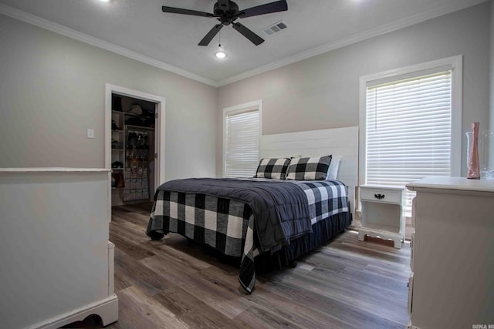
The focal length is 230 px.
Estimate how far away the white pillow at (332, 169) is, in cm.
315.2
